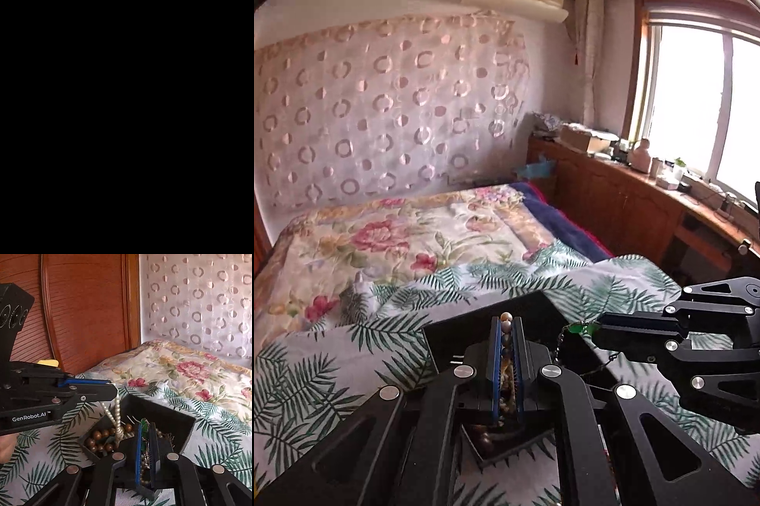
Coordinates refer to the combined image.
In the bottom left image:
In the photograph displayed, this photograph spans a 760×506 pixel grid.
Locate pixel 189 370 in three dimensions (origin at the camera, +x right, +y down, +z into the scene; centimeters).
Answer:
(44.1, -6.8, 96.0)

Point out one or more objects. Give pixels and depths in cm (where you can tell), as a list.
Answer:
- pearl necklace (117,412)
- black tray (183,421): 20.1 cm
- leaf-print bedspread (228,445): 19.0 cm

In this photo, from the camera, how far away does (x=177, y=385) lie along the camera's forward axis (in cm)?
81.2

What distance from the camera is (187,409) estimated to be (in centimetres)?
54.3

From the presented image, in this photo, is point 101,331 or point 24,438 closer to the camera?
point 24,438

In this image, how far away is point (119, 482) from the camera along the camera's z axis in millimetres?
63

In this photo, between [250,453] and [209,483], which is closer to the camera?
[209,483]

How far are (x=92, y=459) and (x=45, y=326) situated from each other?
34.07 inches

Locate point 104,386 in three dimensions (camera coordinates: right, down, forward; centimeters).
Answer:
(-2.1, 0.6, 14.6)

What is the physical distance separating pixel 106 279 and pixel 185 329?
4.312 ft

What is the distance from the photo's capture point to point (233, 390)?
72.7cm

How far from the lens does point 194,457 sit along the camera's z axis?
0.622 ft

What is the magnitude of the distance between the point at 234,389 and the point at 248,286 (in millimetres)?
1373

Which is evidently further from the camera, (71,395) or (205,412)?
(205,412)

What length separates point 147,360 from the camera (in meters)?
1.093

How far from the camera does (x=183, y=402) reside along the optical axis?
0.580 metres

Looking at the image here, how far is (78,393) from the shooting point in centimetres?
12.7

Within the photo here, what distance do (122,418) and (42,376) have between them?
0.526 ft
